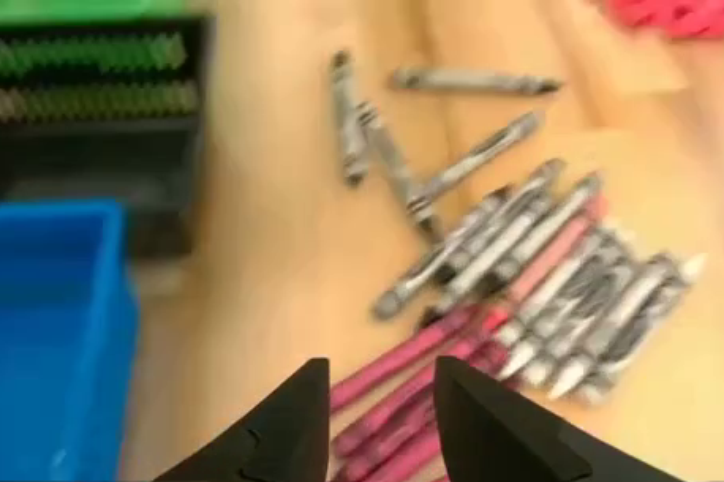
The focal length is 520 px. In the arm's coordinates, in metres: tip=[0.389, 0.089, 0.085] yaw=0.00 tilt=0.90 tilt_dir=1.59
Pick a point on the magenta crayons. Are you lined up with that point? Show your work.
Magenta crayons: at (408, 459)
Going straight down, the gripper lands at: (375, 462)
Error right in the picture ≈ 0.012 m
Error up in the picture ≈ 0.001 m
Picture right, in the arm's axes = (cos(yaw), sin(yaw)) = (cos(0.00), sin(0.00)) = (1.000, 0.000)
Picture up, in the arm's axes = (-sin(yaw), cos(yaw)) = (0.000, 1.000)
Move = error right × picture right + error up × picture up = 0.012 × (1.000, 0.000) + 0.001 × (0.000, 1.000) = (0.012, 0.001) m
Target = tip + move = (0.389, 0.089) + (0.012, 0.001) = (0.401, 0.090) m
Length of the move = √(0.012² + 0.001²) = 0.012 m
Lined up (within 0.02 m)? 0.012 < 0.02, so yes
